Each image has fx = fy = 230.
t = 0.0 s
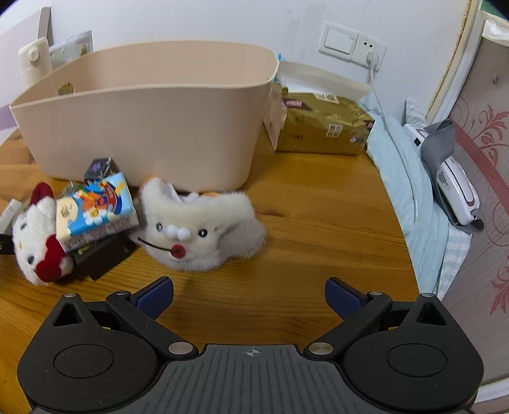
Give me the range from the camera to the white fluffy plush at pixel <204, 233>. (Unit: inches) The camera sees the white fluffy plush at pixel <204, 233> at a depth of 6.5 inches.
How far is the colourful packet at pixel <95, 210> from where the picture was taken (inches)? The colourful packet at pixel <95, 210> is at a depth of 5.6 inches.
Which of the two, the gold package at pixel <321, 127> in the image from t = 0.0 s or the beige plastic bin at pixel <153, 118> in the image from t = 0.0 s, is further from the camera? Out of the gold package at pixel <321, 127> in the image from t = 0.0 s and the beige plastic bin at pixel <153, 118> in the image from t = 0.0 s, the one further from the camera is the gold package.
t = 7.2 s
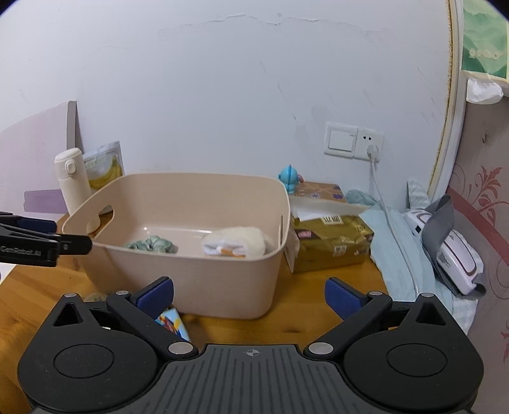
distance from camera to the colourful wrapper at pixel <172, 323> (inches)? The colourful wrapper at pixel <172, 323> sits 8.7 inches from the camera.
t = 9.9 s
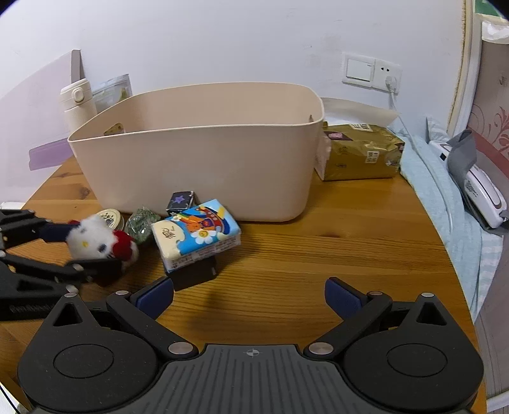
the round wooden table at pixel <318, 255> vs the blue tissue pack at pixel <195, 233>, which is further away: Of the pair the round wooden table at pixel <318, 255> and the blue tissue pack at pixel <195, 233>, the one farther out is the round wooden table.
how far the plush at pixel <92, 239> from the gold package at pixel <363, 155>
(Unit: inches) Measured point to point, the plush at pixel <92, 239> and the gold package at pixel <363, 155> are 12.9 inches apart.
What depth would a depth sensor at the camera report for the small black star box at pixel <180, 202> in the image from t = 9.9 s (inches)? From where the picture was taken, the small black star box at pixel <180, 202> in the image from t = 9.9 s is about 8.5 inches away.
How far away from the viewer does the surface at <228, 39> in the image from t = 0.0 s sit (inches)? The depth at the surface at <228, 39> in the image from t = 0.0 s is 17.6 inches.
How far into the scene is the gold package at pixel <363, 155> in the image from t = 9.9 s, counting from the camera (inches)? The camera is separated from the gold package at pixel <363, 155> in the image from t = 9.9 s by 11.3 inches.
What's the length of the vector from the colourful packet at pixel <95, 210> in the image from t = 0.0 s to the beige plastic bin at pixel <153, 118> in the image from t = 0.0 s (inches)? The distance from the colourful packet at pixel <95, 210> in the image from t = 0.0 s to the beige plastic bin at pixel <153, 118> in the image from t = 0.0 s is 3.0 inches.
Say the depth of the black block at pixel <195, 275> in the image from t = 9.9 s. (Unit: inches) The photo places the black block at pixel <195, 275> in the image from t = 9.9 s at a depth of 7.8 inches.
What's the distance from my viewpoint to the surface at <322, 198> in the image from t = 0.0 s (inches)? Along the camera's viewing axis, the surface at <322, 198> in the image from t = 0.0 s is 10.0 inches out.
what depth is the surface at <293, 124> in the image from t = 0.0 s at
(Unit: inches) The z-distance from the camera to the surface at <293, 124> in the image from t = 0.0 s is 10.2 inches.
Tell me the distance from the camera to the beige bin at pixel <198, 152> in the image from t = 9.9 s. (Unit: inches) The beige bin at pixel <198, 152> in the image from t = 9.9 s sits 7.5 inches from the camera.
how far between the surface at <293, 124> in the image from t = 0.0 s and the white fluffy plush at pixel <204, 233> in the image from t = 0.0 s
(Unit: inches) The white fluffy plush at pixel <204, 233> in the image from t = 0.0 s lies at a distance from the surface at <293, 124> in the image from t = 0.0 s of about 6.8 inches.
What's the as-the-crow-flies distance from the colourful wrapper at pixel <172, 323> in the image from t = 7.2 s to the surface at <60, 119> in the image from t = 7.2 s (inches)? Going straight from the colourful wrapper at pixel <172, 323> in the image from t = 7.2 s to the surface at <60, 119> in the image from t = 7.2 s covers 30.0 inches.
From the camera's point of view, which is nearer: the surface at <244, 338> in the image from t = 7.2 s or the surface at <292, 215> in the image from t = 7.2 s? In the depth comparison of the surface at <244, 338> in the image from t = 7.2 s and the surface at <292, 215> in the image from t = 7.2 s, the closer one is the surface at <244, 338> in the image from t = 7.2 s.
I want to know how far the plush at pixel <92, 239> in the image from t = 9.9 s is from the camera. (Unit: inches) The z-distance from the camera to the plush at pixel <92, 239> in the image from t = 9.9 s is 6.8 inches.
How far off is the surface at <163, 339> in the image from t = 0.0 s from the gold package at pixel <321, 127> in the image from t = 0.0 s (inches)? The estimated distance from the surface at <163, 339> in the image from t = 0.0 s to the gold package at pixel <321, 127> in the image from t = 0.0 s is 10.9 inches.
